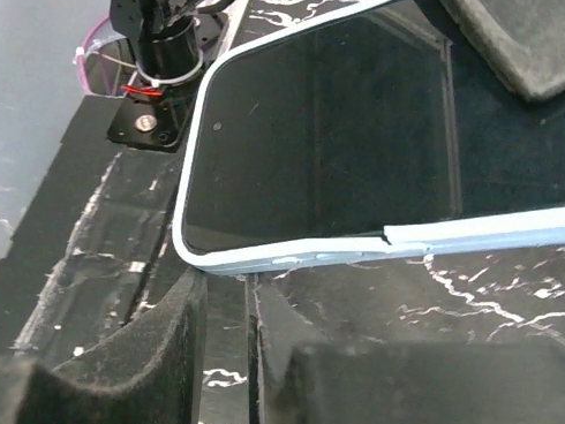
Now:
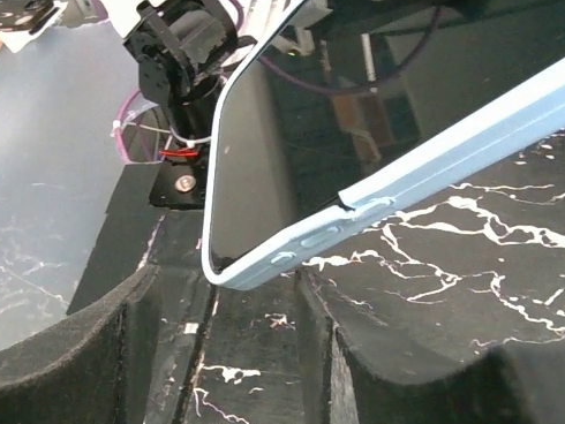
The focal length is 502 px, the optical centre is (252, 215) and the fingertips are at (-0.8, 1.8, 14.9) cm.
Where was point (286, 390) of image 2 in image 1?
[223, 334]
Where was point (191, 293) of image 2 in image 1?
[141, 232]
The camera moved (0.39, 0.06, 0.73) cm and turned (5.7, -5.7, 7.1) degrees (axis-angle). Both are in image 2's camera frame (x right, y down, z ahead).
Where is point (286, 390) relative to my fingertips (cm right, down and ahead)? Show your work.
In image 1: (223, 334)
Lens distortion: small
With the camera's turn undone = (223, 334) rotated by (-5.7, 5.7, -7.1) degrees = (291, 388)
Parallax in x = 291 - 286 = 5 px, too small to triangulate
Depth ~ 33.5 cm
Right of the camera = (x - centre x) * depth / focal length = (286 - 252) * 33.5 / 502 = 2.3 cm
Down from the camera = (y - centre y) * depth / focal length = (390 - 215) * 33.5 / 502 = 11.7 cm
From the fingertips = (right, down, depth) - fingertips = (2.3, 11.7, 33.5) - (-0.8, 1.8, 14.9) = (3.1, 9.9, 18.6) cm
Would closing now pinch that exact spot? no
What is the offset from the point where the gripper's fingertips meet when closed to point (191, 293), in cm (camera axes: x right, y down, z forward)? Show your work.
In image 1: (141, 232)
Lens distortion: small
With the camera's turn undone = (141, 232) rotated by (-5.7, 5.7, -7.1) degrees = (198, 292)
Parallax in x = 198 - 191 = 7 px, too small to triangulate
Depth ~ 40.1 cm
Right of the camera = (x - centre x) * depth / focal length = (191 - 252) * 40.1 / 502 = -4.9 cm
Down from the camera = (y - centre y) * depth / focal length = (293 - 215) * 40.1 / 502 = 6.2 cm
From the fingertips = (right, down, depth) - fingertips = (-4.9, 6.2, 40.1) - (-0.8, 1.8, 14.9) = (-4.1, 4.4, 25.2) cm
Would closing now pinch that exact spot? no
